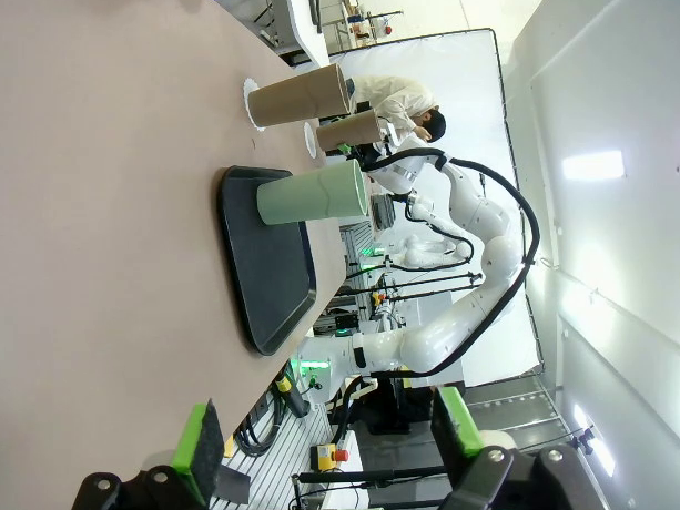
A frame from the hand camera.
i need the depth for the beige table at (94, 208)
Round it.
11 inches
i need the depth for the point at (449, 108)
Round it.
131 inches
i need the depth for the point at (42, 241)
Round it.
8 inches
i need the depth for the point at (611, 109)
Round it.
102 inches
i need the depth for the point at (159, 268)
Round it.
14 inches
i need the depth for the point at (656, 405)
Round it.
89 inches
